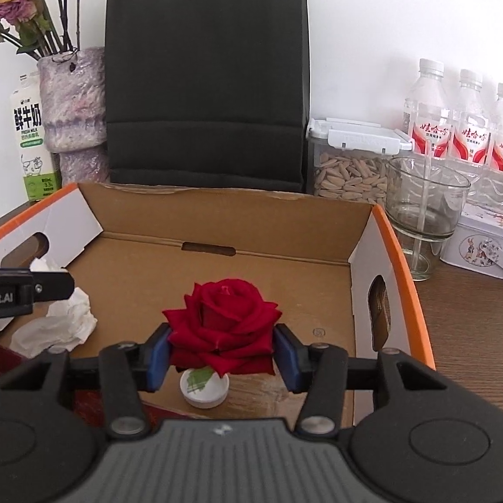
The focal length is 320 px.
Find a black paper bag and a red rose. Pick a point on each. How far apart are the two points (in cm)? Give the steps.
Black paper bag: pixel (208, 79), depth ≈ 31.8 cm
Red rose: pixel (221, 323), depth ≈ 12.3 cm
Difference across the image ≈ 21.8 cm
Depth difference = 31.8 − 12.3 = 19.5 cm
Distance = √(difference across the image² + depth difference²) = √(21.8² + 19.5²) = 29.2 cm
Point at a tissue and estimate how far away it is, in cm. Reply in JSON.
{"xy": [67, 323], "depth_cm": 21.0}
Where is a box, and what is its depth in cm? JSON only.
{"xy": [223, 218], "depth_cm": 31.7}
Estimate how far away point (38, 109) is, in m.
0.421
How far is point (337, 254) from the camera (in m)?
0.304
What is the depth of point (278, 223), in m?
0.305
